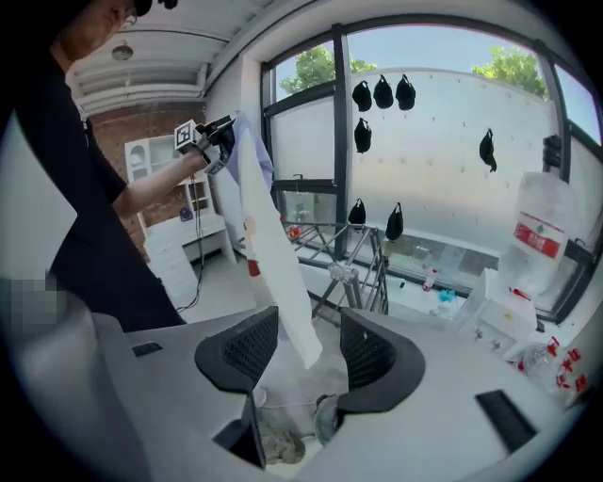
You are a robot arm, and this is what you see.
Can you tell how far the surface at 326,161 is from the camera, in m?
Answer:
1.117 m
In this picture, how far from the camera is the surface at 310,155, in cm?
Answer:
118.3 cm
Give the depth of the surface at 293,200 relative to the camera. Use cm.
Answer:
157.7 cm
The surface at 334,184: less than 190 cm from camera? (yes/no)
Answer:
yes
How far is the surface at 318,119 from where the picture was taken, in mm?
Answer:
987 mm
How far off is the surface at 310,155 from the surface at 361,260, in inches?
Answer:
42.2 in
